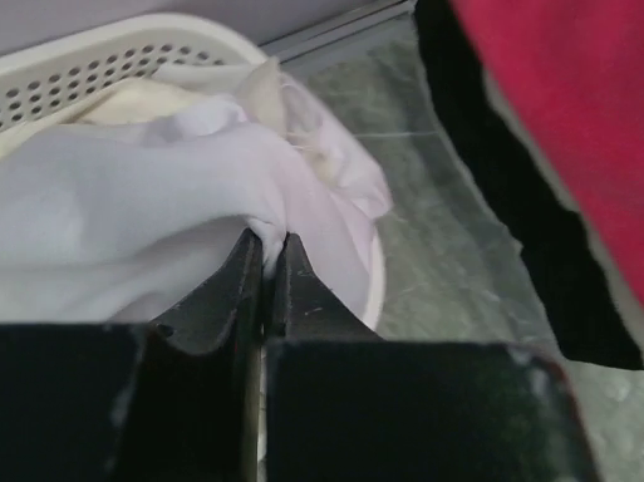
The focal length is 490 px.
What's the approach distance from the fingertips to the basket at (x=44, y=84), in inches? Round it. Just the number. -> 5
For alignment with the white t-shirt at (x=108, y=210), would you move the gripper left or right? -> left
Q: lateral offset of the basket at (x=44, y=84) from the end effector's fingertips. Measure in inches. Round it. -> 5 to the left
Where along the depth axis is the white t-shirt at (x=108, y=210), counting from the camera, in inches? Round it. Just the number. -> 6
